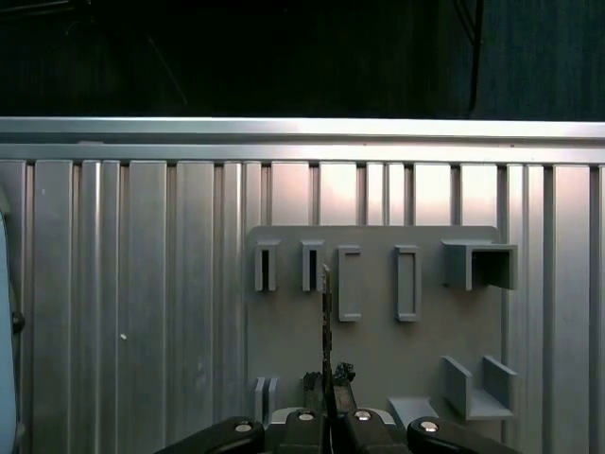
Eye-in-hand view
The vector from the surface at (x=161, y=236) to the surface at (x=109, y=61) has a length of 42.8 inches.
A string stretched from the surface at (x=319, y=62) to the surface at (x=201, y=207) would measure 38.7 inches.
A straight line from the surface at (x=346, y=89) to the surface at (x=15, y=113) would be 40.0 inches long.
The scene depth at the surface at (x=161, y=236) is 12.2 inches.
Looking through the camera, the surface at (x=346, y=89) is about 45.1 inches away.
The camera sees the surface at (x=109, y=61) at a depth of 44.7 inches.
The picture puts the surface at (x=319, y=62) at a depth of 45.1 inches.
